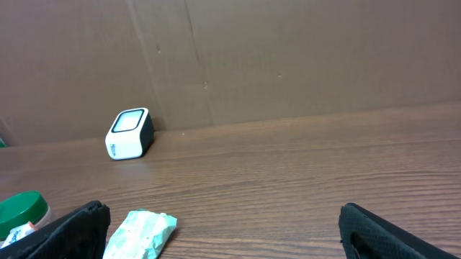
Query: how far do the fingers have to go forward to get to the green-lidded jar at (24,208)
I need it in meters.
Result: 0.161 meters
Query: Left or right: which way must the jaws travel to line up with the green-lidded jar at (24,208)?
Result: left
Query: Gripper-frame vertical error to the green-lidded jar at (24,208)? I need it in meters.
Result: down: 0.152 meters
